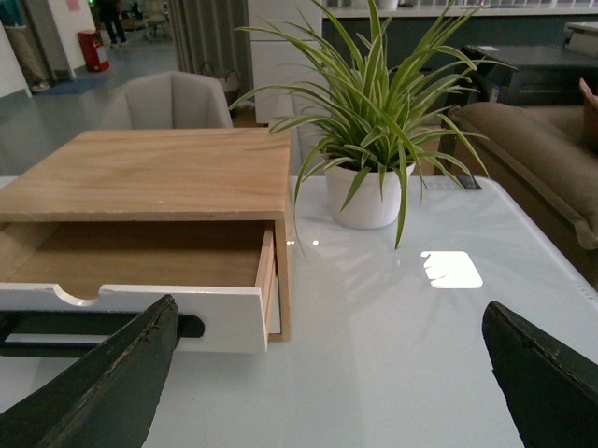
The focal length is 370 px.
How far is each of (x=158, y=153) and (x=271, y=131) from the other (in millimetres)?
174

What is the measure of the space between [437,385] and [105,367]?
0.468m

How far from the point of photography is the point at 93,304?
323 millimetres

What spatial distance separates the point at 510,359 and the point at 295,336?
0.451 metres

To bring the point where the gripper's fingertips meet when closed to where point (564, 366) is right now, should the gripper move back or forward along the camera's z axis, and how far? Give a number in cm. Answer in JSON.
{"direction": "back", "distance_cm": 2.7}

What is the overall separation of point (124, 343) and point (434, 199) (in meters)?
0.845

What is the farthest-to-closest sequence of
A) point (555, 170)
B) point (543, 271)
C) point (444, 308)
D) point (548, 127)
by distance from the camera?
point (548, 127) → point (555, 170) → point (543, 271) → point (444, 308)

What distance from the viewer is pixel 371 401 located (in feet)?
1.440

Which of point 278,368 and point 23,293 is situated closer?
point 23,293

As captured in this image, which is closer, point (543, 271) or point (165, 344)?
point (165, 344)

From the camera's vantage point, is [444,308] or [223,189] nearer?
[223,189]

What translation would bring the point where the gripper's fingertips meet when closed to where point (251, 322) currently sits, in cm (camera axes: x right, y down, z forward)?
(-4.9, 6.0, 22.5)

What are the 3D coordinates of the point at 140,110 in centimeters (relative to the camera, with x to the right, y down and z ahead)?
(-53.3, -39.7, 124.2)

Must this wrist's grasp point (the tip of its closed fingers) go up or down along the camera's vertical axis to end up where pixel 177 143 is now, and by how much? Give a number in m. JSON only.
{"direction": "up", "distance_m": 0.151}

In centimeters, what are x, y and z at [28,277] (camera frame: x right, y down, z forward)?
(-31.5, 5.7, 42.9)

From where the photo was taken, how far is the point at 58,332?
334 millimetres

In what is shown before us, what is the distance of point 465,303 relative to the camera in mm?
570

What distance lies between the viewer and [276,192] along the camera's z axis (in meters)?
0.419

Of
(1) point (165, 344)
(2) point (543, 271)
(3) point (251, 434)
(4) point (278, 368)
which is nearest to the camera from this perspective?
(1) point (165, 344)

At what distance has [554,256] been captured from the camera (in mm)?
668

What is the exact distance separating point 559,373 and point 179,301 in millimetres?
289

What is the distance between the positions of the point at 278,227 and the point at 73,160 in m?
0.330

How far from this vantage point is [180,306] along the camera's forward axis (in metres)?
0.319

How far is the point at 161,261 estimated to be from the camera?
44.5cm

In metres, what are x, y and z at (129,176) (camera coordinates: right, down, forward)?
(-0.212, -0.065, 0.462)

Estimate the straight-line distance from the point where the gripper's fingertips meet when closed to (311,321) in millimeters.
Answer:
455

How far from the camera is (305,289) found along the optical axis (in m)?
0.598
